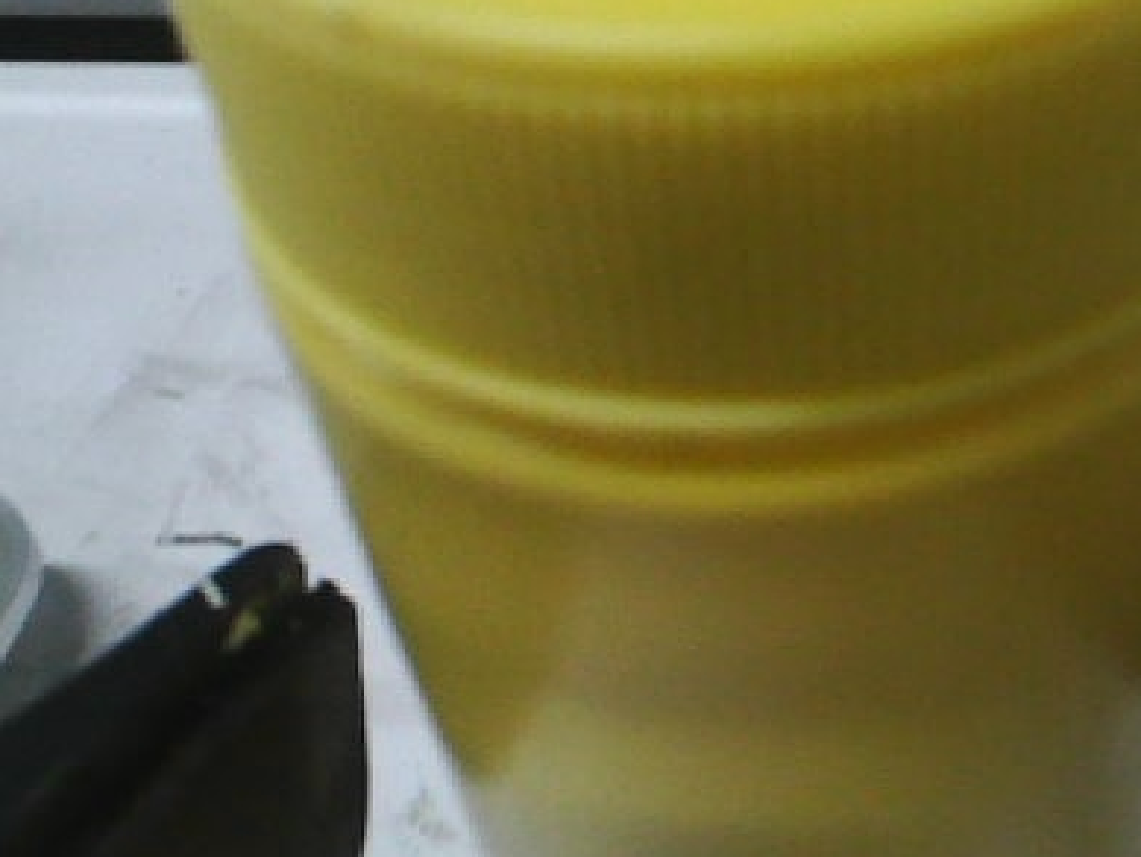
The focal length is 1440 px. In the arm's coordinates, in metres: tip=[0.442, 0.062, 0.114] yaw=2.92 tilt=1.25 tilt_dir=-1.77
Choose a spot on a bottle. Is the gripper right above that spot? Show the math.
Bottle: at (746, 1)
Where the gripper would land: (823, 635)
Gap right in the image ≈ 0.000 m
Gap up in the image ≈ -0.005 m (as if seen from straight overhead; perspective puts the point's pixel above the landing spot)
Image right, in the arm's axes = (cos(yaw), sin(yaw)) = (cos(2.92), sin(2.92)) = (-0.976, 0.220)
Image up, in the arm's axes = (-sin(yaw), cos(yaw)) = (-0.220, -0.976)
Move = gap right × image right + gap up × image up = 0.000 × (-0.976, 0.220) + (-0.005) × (-0.220, -0.976) = (0.001, 0.005) m
Target = tip + move = (0.442, 0.062) + (0.001, 0.005) = (0.443, 0.067) m
Length of the move = √(0.001² + 0.005²) = 0.005 m
Lined up (within 0.02 m)? 0.005 < 0.02, so yes
